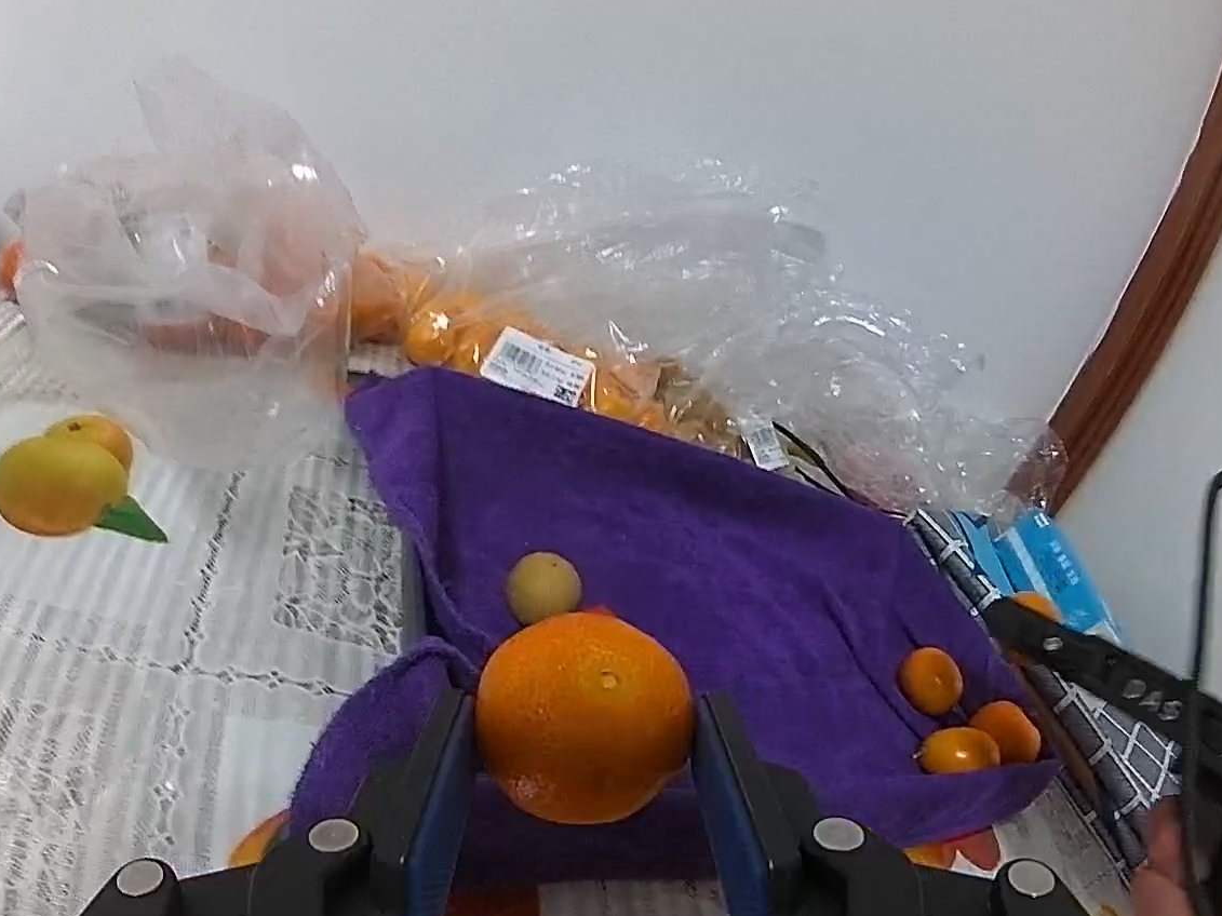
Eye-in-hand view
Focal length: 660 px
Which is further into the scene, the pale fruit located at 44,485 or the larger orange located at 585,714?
pale fruit
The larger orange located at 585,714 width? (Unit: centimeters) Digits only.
3.9
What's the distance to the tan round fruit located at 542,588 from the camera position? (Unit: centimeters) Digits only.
22.6
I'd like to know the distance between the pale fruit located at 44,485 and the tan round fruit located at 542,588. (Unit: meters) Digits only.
0.187
